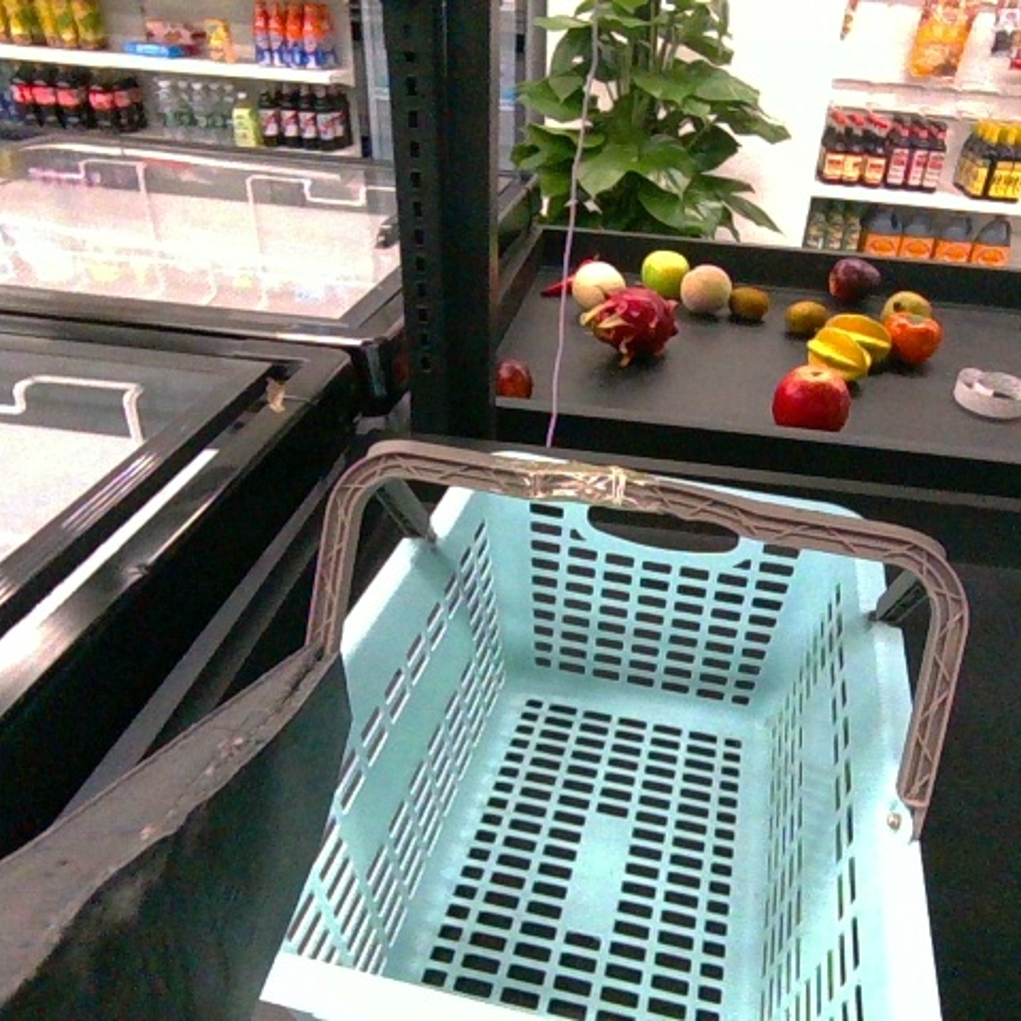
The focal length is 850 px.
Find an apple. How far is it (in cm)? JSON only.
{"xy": [811, 398], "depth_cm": 108.5}
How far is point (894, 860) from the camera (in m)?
0.369
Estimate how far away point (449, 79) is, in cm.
74.1
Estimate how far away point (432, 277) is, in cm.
82.5
